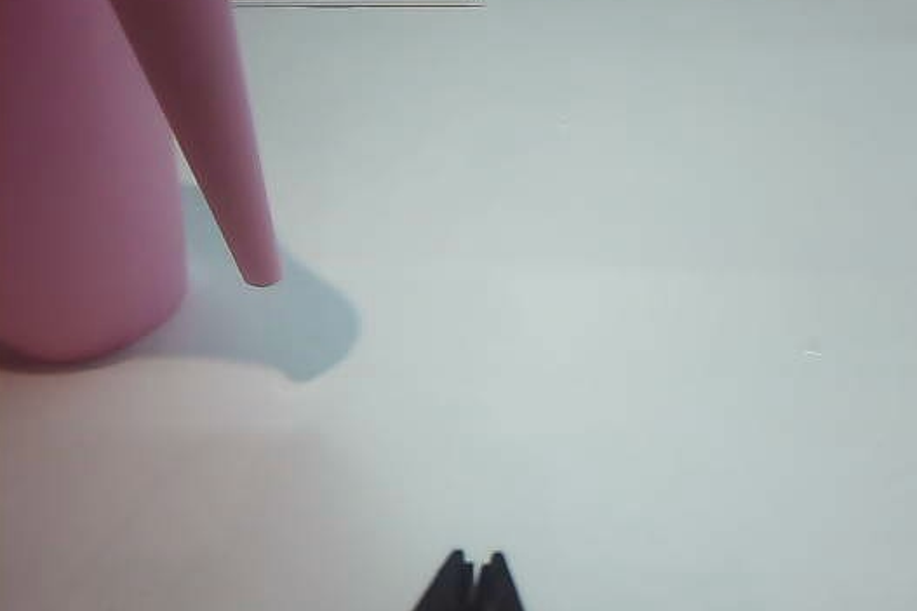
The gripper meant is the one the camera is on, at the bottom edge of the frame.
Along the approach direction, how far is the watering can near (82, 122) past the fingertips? approx. 17.0 centimeters
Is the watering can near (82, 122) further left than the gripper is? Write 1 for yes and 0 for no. 1
